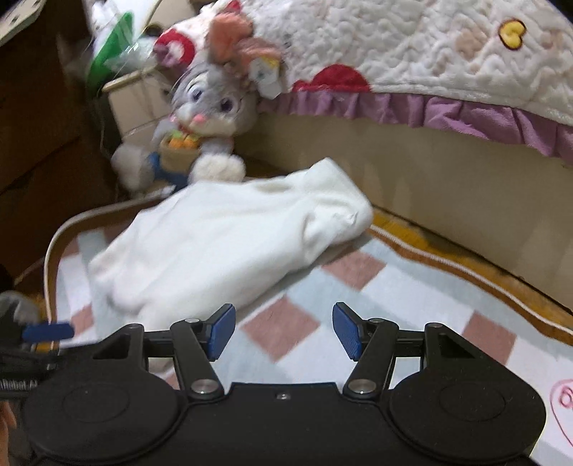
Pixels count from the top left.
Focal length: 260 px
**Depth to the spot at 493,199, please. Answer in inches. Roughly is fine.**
10 in.

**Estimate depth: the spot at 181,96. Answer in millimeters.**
512 mm.

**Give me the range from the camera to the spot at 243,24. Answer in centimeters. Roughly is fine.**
38 cm.

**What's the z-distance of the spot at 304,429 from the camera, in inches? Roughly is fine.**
2 in.

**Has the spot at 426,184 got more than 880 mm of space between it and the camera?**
No.

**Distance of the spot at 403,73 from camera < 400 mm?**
Yes.

